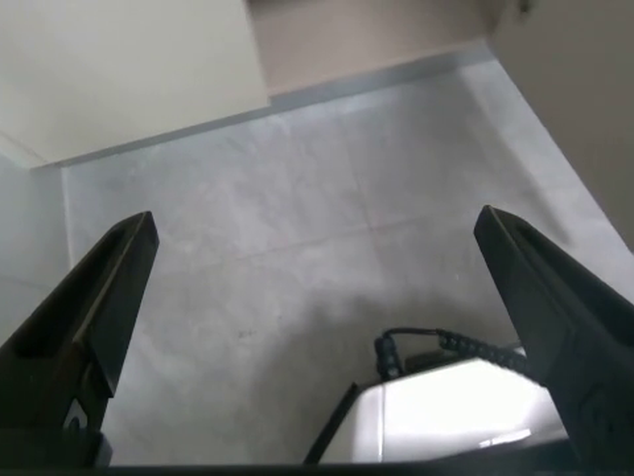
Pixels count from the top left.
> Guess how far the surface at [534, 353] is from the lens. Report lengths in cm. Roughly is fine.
10 centimetres
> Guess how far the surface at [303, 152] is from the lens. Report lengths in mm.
773 millimetres
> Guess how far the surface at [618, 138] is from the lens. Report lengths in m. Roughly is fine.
0.54 metres
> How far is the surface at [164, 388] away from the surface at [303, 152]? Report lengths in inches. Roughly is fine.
18 inches
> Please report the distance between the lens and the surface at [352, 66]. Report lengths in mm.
665 millimetres
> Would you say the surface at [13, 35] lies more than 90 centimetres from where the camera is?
No
